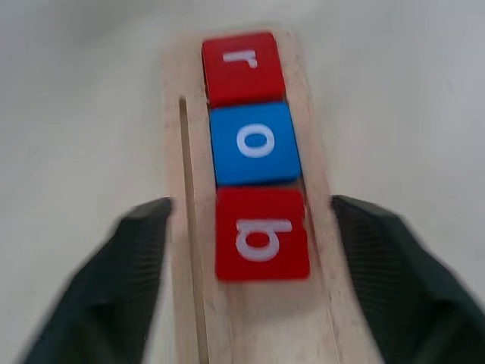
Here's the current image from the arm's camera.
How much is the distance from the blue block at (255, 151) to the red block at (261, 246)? 3.6 centimetres
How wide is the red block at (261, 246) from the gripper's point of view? 3.1 centimetres
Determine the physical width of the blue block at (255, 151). 3.2 centimetres
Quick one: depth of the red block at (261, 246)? 10.1 centimetres
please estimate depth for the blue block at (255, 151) 11.4 centimetres
